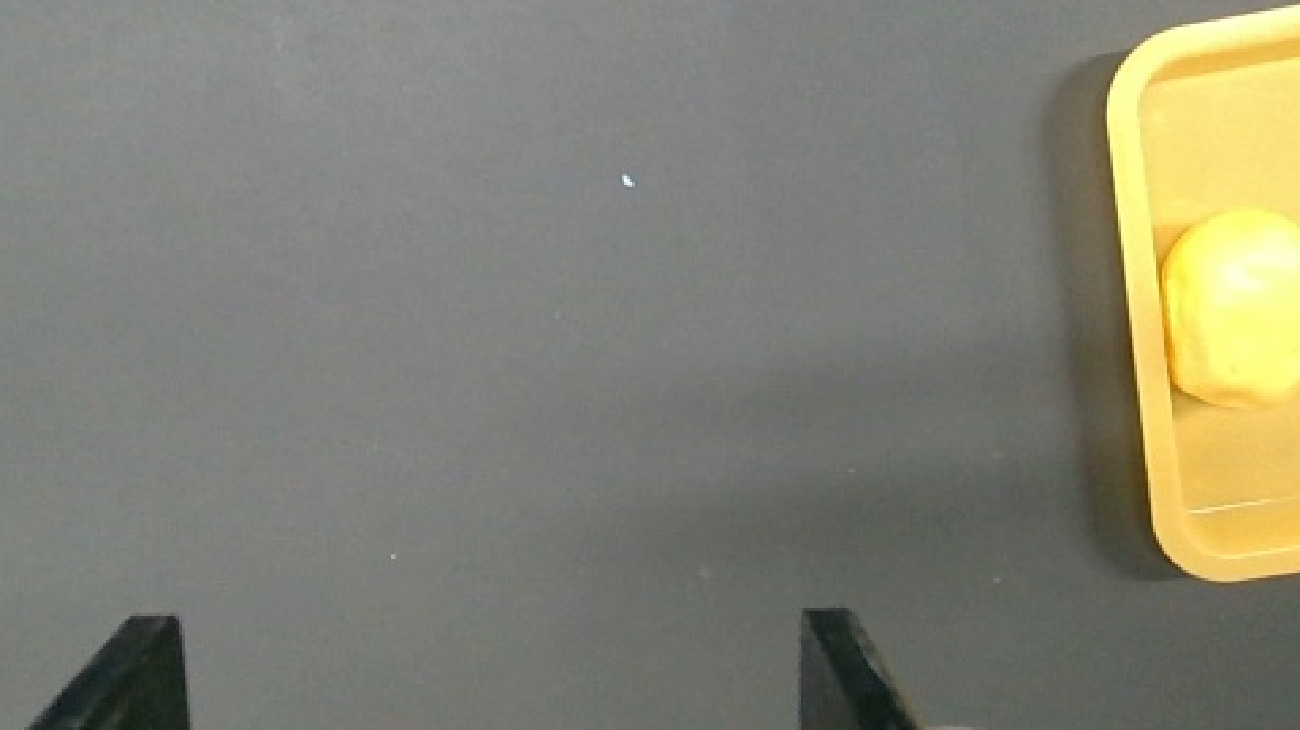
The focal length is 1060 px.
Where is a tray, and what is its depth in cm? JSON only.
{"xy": [1287, 109], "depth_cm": 49.3}
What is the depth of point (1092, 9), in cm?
49.4
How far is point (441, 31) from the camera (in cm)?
50.6
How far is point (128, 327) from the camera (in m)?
0.528
